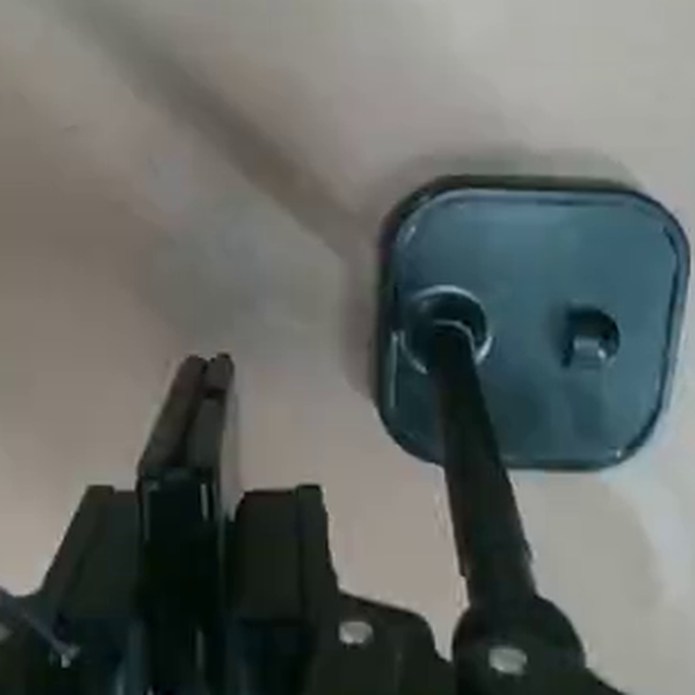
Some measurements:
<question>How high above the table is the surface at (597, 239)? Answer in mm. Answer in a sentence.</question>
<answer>The surface at (597, 239) is 17 millimeters above the table.</answer>
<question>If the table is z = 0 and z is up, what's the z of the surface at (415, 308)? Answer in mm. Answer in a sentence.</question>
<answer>The surface at (415, 308) is 17 millimeters above the table.</answer>
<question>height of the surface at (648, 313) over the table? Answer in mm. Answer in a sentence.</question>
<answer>Measured up from the table, the surface at (648, 313) is at 18 millimeters.</answer>
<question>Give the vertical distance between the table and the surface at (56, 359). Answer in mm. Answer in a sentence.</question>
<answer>Measured up from the table, the surface at (56, 359) is at 0 millimeters.</answer>
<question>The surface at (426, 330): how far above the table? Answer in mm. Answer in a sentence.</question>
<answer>Relative to the table, the height of the surface at (426, 330) is 20 millimeters.</answer>
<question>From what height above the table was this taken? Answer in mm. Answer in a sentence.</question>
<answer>The camera is 348 millimeters above the table.</answer>
